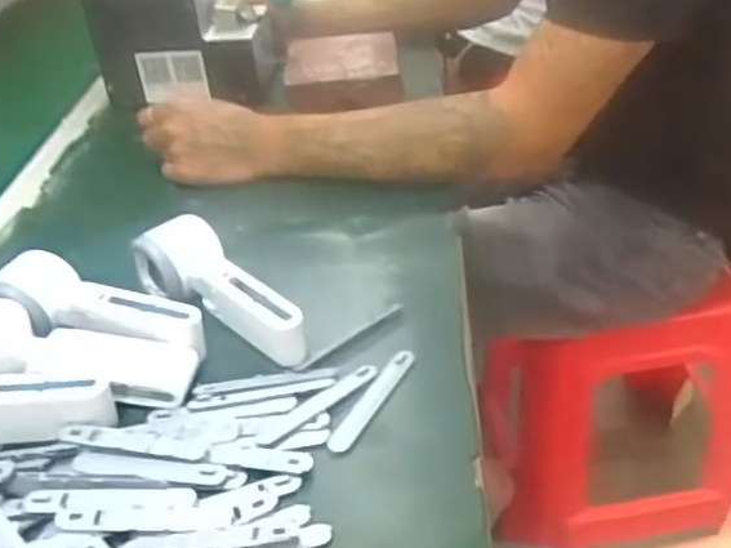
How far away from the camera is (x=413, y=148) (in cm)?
71.3

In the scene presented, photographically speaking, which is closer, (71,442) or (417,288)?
(71,442)

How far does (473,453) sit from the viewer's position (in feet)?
1.511

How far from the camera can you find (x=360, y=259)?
2.068 feet

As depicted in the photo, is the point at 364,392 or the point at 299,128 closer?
the point at 364,392

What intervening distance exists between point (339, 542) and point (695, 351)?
696mm

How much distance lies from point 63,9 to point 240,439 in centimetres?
134.2

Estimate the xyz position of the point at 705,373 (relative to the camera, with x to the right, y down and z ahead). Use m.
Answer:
(0.433, 0.126, 0.984)

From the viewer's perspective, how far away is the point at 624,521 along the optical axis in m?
1.056

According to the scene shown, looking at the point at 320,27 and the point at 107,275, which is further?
the point at 320,27

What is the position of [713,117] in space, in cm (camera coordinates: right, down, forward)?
(34.1, -15.3, 74.6)

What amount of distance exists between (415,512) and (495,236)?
18.14 inches

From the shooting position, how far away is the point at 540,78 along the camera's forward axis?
0.669m

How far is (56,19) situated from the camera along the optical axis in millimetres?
1510

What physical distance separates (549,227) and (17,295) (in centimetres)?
55.7

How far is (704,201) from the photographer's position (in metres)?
0.824

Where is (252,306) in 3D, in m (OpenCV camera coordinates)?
(-0.078, 0.022, 0.542)

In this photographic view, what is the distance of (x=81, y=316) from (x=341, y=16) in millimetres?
646

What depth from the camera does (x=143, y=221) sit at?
0.733 metres

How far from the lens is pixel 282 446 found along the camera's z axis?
0.476 metres

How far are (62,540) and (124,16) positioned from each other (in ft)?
1.986

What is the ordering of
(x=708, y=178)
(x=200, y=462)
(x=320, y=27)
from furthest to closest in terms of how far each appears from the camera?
(x=320, y=27) → (x=708, y=178) → (x=200, y=462)

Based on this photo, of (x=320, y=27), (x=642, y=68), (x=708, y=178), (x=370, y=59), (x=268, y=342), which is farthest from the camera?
(x=320, y=27)
